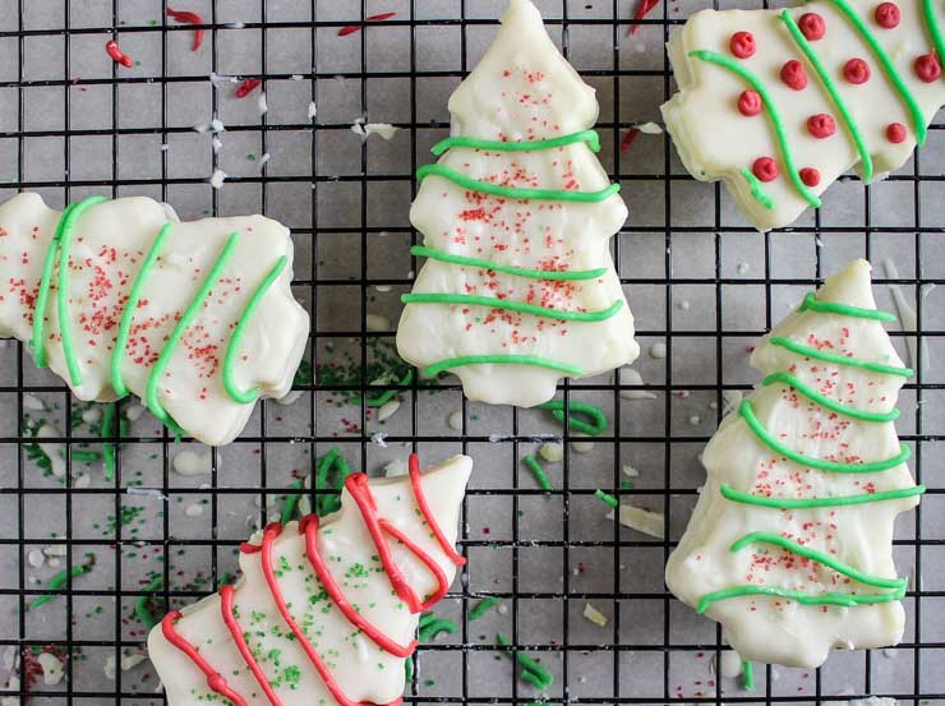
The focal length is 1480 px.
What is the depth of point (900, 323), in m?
0.347
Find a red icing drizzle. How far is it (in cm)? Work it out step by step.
Location: (340, 596)
Endpoints: (299, 522), (399, 656)
Size in the image = sqrt((399 - 299)**2 + (656 - 522)**2) = 167 px
Real size ~ 3.6 cm
Depth = focal length * real size / size in the image = 1480 * 3.6 / 167 = 31.9 cm
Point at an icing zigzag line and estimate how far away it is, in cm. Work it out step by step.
Location: (801, 594)
Endpoints: (706, 594), (903, 586)
Size in the image = sqrt((903 - 706)**2 + (594 - 586)**2) = 197 px
Real size ~ 4.3 cm
Depth = focal length * real size / size in the image = 1480 * 4.3 / 197 = 32.3 cm
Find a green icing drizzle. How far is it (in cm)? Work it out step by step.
Location: (512, 305)
Endpoints: (400, 298), (612, 315)
Size in the image = sqrt((612 - 400)**2 + (315 - 298)**2) = 213 px
Real size ~ 4.6 cm
Depth = focal length * real size / size in the image = 1480 * 4.6 / 213 = 32.0 cm
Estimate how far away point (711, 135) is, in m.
0.323
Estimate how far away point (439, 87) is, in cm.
34.8
